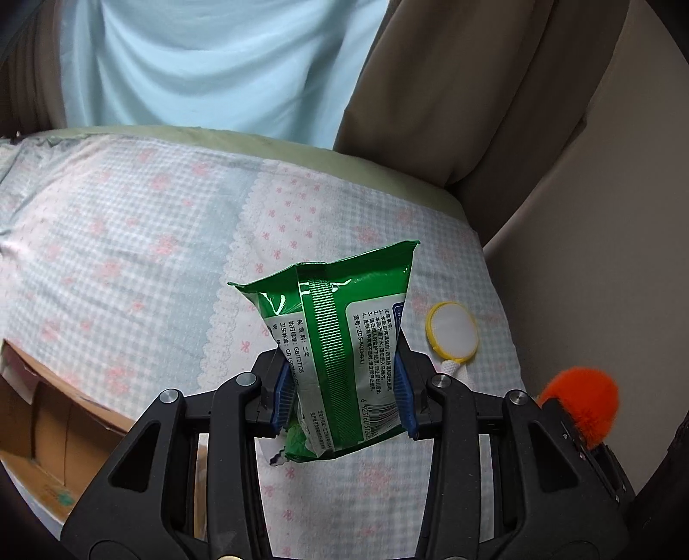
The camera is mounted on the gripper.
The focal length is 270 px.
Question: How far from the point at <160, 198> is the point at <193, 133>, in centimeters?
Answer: In the real scene, the point at <193, 133> and the point at <160, 198> are separated by 24.8 cm, point to point.

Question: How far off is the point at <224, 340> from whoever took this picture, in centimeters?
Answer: From where the picture was taken, the point at <224, 340> is about 31.2 cm away.

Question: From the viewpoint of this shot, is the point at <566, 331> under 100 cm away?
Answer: Yes

